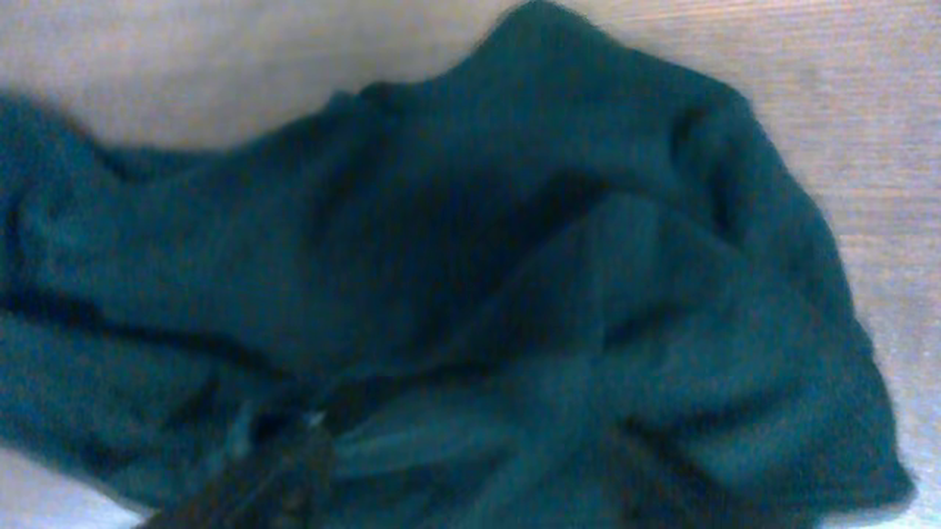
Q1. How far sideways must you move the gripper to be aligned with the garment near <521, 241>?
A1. About 2.0 centimeters right.

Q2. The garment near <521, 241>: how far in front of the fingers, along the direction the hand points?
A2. About 9.7 centimeters.

